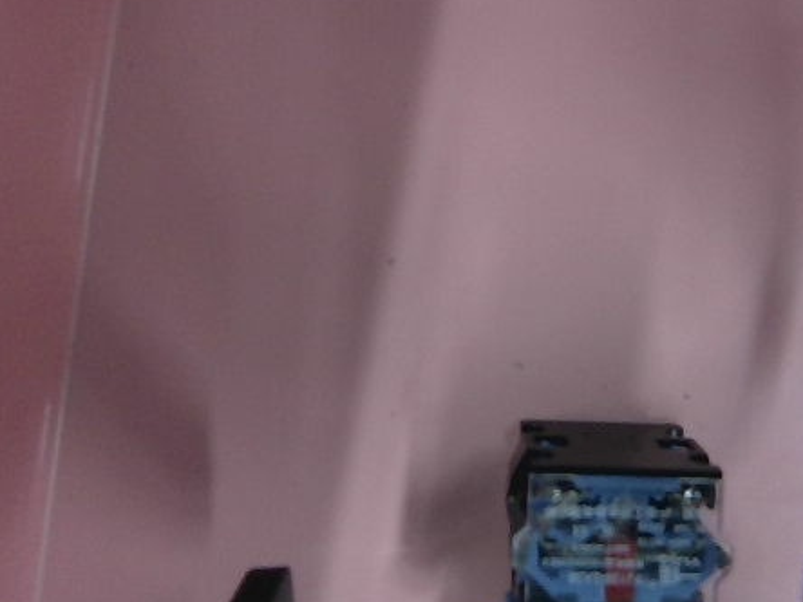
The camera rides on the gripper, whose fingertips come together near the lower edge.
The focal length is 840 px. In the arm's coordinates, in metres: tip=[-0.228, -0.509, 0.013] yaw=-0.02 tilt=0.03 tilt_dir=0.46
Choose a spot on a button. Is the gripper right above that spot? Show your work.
Button: at (621, 568)
Spot straight below the gripper: (543, 581)
Offset right in the image: about 0.012 m
Offset up in the image: about 0.010 m
Image right, in the arm's axes = (cos(yaw), sin(yaw)) = (cos(-0.02), sin(-0.02)) = (1.000, -0.020)
Image up, in the arm's axes = (-sin(yaw), cos(yaw)) = (0.020, 1.000)
Move = offset right * image right + offset up * image up = 0.012 * (1.000, -0.020) + 0.010 * (0.020, 1.000) = (0.012, 0.010) m
Target = tip + move = (-0.228, -0.509) + (0.012, 0.010) = (-0.216, -0.499) m
Length of the move = sqrt(0.012^2 + 0.010^2) = 0.016 m
Lined up (within 0.02 m)? 0.016 < 0.02, so yes
